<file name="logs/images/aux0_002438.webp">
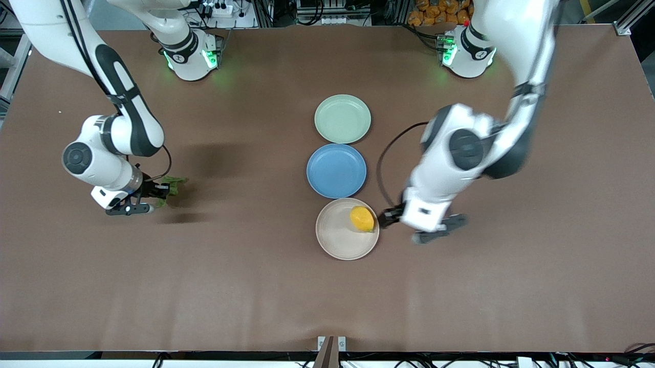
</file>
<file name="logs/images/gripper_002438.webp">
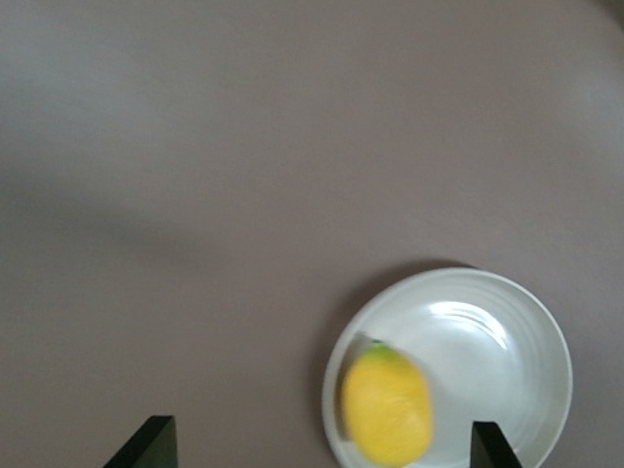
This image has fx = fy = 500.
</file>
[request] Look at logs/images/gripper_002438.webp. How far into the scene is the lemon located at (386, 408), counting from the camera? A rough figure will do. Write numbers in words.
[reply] Thirty-four centimetres
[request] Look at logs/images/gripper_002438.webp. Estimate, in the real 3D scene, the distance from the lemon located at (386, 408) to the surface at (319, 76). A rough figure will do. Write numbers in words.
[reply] Twenty-four centimetres
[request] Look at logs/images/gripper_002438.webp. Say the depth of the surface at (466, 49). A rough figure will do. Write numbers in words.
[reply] Thirty-eight centimetres
